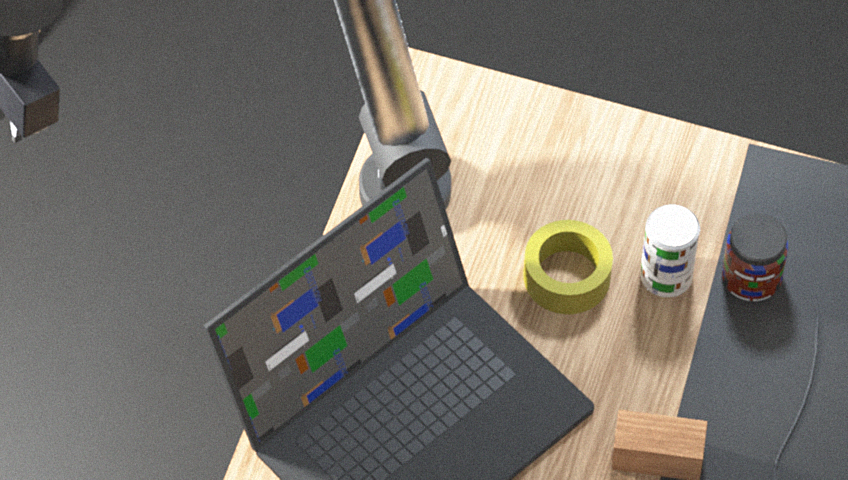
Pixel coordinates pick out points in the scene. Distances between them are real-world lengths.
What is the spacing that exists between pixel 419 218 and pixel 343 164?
0.965 metres

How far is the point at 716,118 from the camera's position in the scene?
188.75 inches

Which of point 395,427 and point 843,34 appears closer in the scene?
point 395,427

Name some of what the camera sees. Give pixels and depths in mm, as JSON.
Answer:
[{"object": "can", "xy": [669, 250], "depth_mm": 3812}, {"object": "block", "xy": [659, 445], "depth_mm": 3735}]

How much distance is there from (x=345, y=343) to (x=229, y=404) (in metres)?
0.756

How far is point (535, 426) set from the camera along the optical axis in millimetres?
3800

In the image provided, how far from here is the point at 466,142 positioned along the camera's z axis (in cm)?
403.4

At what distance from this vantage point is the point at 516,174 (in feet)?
13.150

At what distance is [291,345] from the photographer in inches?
147.32

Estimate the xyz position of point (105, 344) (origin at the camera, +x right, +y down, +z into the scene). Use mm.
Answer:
(-469, 154, 4579)

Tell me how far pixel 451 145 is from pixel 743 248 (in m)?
0.430

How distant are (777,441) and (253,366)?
2.131 feet

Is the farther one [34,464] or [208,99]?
[208,99]

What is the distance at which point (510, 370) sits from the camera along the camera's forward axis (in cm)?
384.0

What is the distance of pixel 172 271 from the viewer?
4.646 m

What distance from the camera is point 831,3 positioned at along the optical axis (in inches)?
193.33

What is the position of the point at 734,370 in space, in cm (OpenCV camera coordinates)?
(38.5, 16.2, 385.5)

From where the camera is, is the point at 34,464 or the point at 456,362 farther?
the point at 34,464
